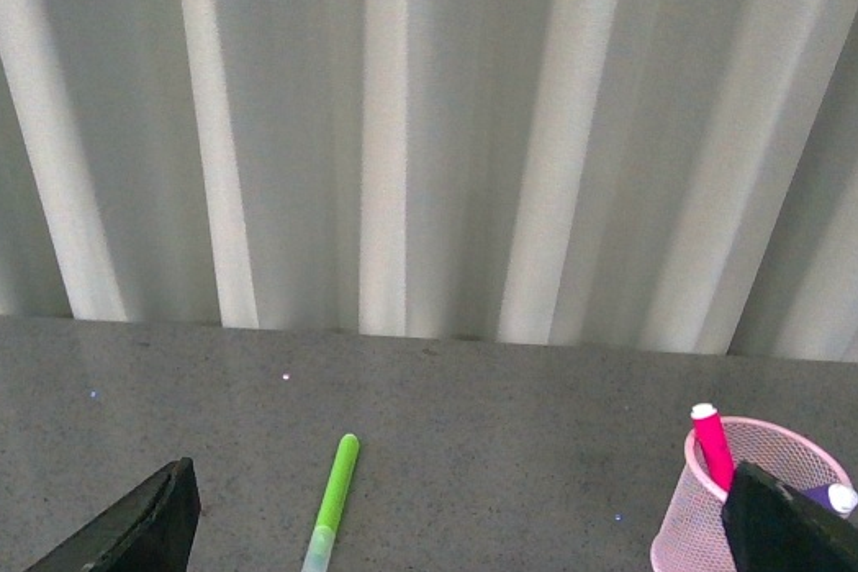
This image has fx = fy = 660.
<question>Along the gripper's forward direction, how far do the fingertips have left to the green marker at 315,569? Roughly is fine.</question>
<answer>roughly 21 centimeters</answer>
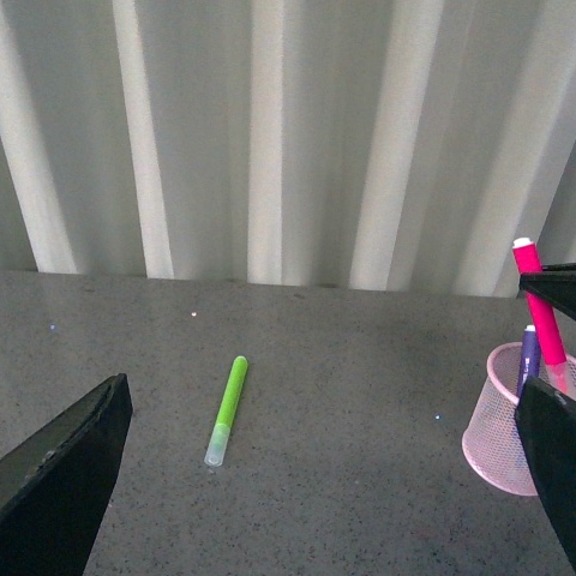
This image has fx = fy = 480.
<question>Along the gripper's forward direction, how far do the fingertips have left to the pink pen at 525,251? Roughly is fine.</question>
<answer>roughly 21 centimeters</answer>
